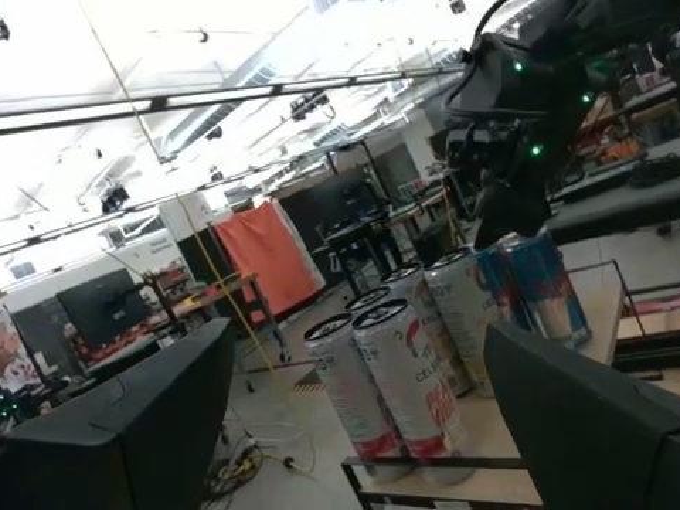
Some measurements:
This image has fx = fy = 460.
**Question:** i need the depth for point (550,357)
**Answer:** 8.5 centimetres

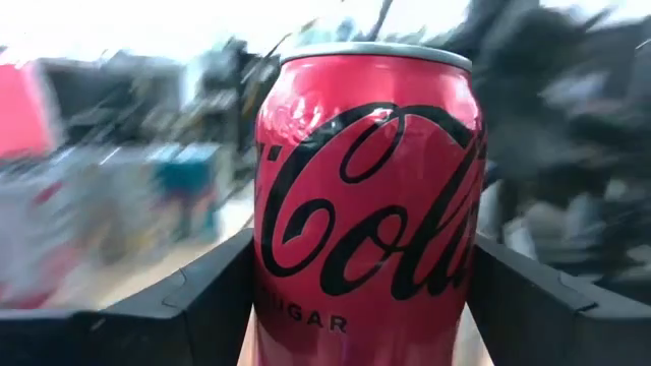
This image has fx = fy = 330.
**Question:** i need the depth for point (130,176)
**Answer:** 39.8 centimetres

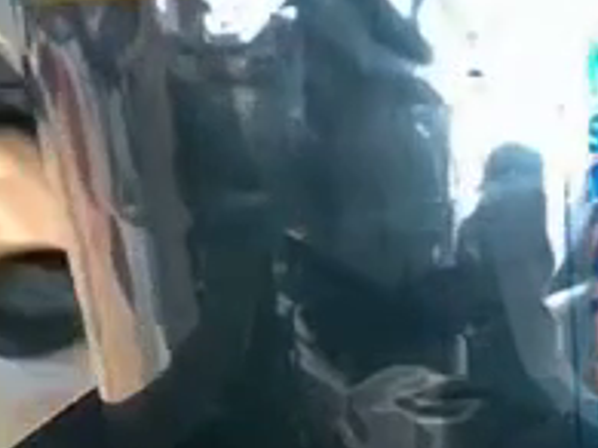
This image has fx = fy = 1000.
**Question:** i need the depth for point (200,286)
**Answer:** 7.1 centimetres

